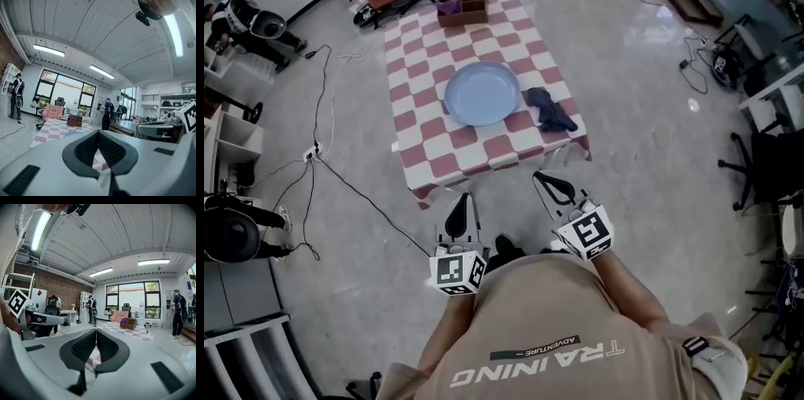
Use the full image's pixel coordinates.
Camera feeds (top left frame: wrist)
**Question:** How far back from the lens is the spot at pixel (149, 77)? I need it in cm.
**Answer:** 248.8 cm.

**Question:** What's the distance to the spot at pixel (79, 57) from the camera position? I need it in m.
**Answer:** 2.270 m.

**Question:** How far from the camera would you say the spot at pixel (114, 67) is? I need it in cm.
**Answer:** 243.3 cm.

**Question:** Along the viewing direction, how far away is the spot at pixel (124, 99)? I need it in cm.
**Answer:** 545.0 cm.

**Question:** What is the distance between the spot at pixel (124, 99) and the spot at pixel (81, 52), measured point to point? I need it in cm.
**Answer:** 500.4 cm.

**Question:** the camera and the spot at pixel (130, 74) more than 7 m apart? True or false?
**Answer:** False.

